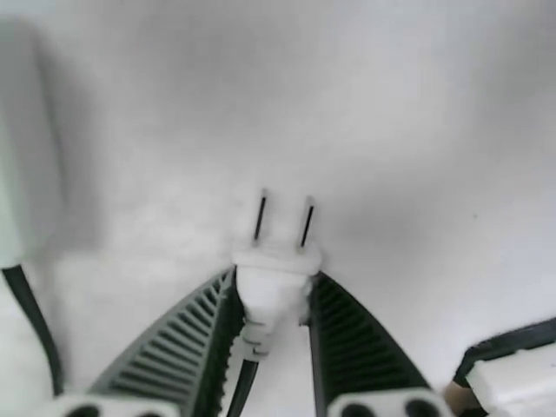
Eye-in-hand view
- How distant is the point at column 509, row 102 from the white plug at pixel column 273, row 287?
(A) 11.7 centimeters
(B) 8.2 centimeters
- (B) 8.2 centimeters
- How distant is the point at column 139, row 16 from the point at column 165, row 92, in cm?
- 1.7 centimeters.
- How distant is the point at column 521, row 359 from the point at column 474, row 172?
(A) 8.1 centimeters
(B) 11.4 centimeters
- (A) 8.1 centimeters
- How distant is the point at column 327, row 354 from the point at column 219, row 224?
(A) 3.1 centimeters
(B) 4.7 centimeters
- (B) 4.7 centimeters
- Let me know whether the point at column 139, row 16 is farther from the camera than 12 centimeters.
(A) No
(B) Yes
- (A) No
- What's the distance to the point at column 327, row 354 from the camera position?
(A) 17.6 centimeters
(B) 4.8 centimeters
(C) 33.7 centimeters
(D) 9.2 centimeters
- (D) 9.2 centimeters
